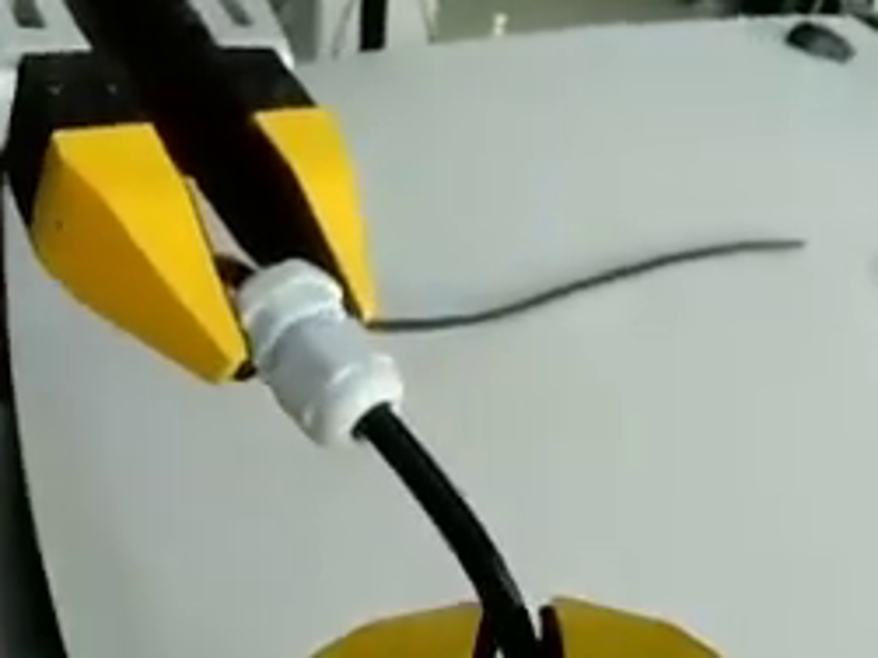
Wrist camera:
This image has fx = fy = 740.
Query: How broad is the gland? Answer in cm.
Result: 1.8 centimeters
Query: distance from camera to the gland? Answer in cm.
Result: 11.2 centimeters
